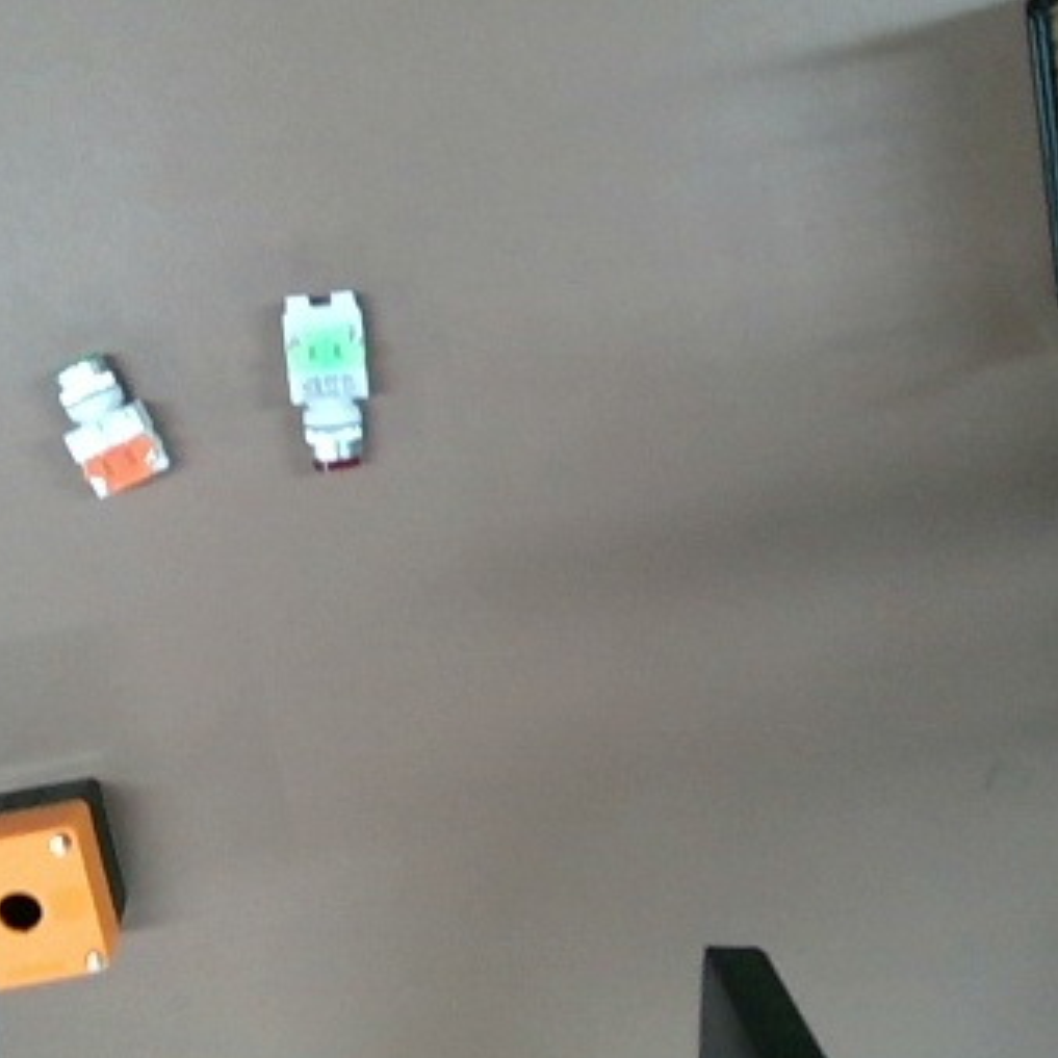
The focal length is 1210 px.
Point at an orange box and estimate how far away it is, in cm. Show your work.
Location: (26, 866)
Edge pixels: (10, 795), (46, 982)
Apparent span = √((46 − 10)² + (982 − 795)²) = 190 px
Real span ≈ 9.4 cm
Distance = focal length × real span / apparent span = 1210 × 9.4 / 190 = 59.9 cm
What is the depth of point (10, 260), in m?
0.573
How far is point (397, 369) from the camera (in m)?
0.599
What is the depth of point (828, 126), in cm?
59.1
